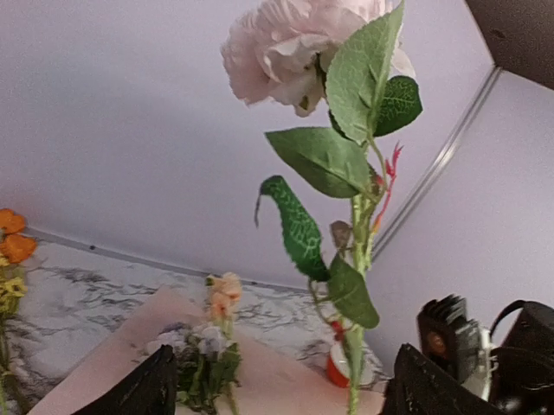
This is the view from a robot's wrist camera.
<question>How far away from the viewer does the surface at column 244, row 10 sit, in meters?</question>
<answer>It's 0.410 m away.</answer>
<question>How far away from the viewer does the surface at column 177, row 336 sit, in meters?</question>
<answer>It's 0.344 m away.</answer>
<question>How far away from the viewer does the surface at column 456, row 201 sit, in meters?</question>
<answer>It's 0.749 m away.</answer>
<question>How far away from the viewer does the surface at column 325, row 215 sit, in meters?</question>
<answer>It's 0.737 m away.</answer>
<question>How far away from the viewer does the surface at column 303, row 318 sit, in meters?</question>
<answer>It's 0.710 m away.</answer>
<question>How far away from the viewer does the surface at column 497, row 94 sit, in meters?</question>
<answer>It's 0.697 m away.</answer>
